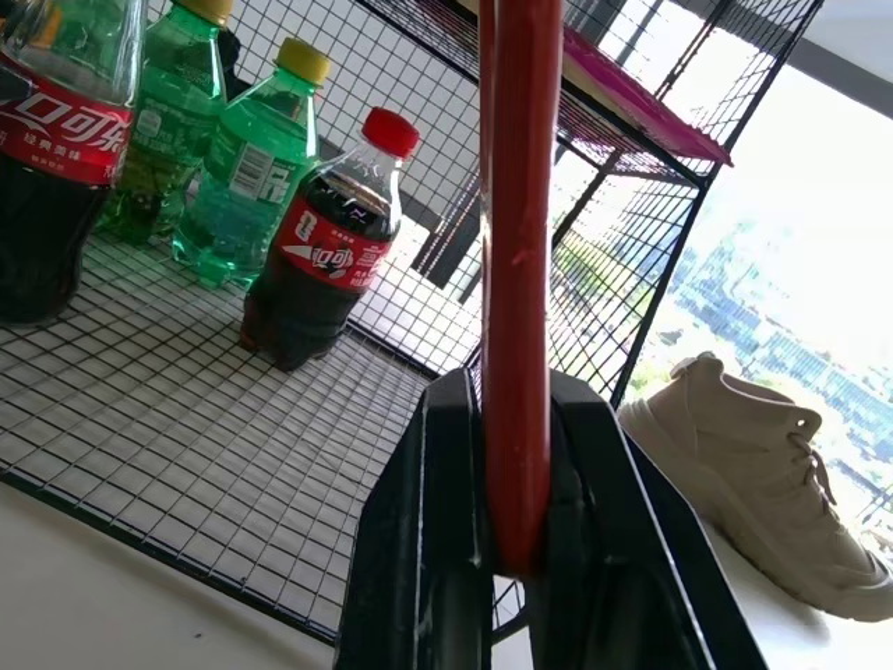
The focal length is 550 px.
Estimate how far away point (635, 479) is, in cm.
6.3
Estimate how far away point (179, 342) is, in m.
0.293
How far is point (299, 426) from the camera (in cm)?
29.1
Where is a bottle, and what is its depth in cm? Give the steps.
Position in the image: (336, 233)
Edge pixels: (272, 355), (398, 115)
Span in pixels = √((398 - 272)² + (355 - 115)²) = 271 px
Physical span ≈ 14.9 cm
Depth = focal length · physical span / span in pixels = 550 · 14.9 / 271 = 30.2 cm
